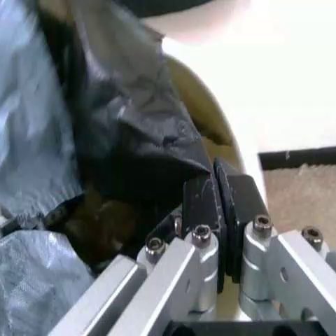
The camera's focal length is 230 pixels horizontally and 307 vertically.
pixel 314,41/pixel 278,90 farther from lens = Pixel 278,90
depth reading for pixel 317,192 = 58 cm
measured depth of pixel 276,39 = 44 cm
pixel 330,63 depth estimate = 44 cm
